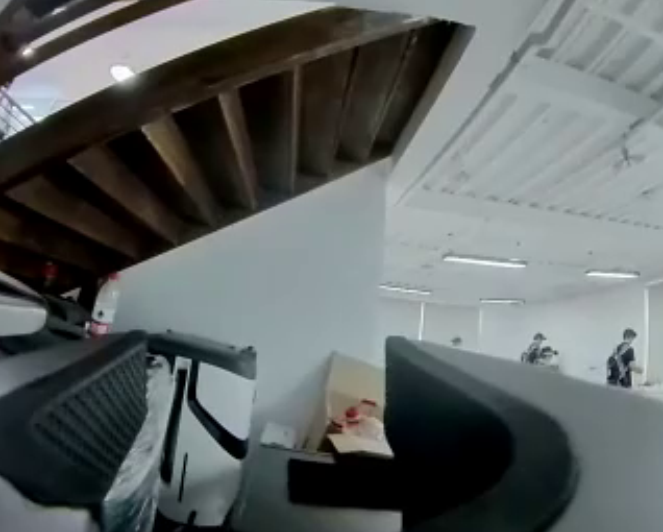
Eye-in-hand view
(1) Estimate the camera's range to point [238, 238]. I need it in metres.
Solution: around 1.963 metres
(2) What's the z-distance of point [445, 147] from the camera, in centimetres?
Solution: around 180.7 centimetres
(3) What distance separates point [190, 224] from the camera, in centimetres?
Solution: around 189.2 centimetres
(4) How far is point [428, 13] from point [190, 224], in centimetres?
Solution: around 173.8 centimetres
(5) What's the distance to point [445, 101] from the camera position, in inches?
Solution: around 55.2 inches
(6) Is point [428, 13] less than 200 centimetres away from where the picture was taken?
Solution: yes
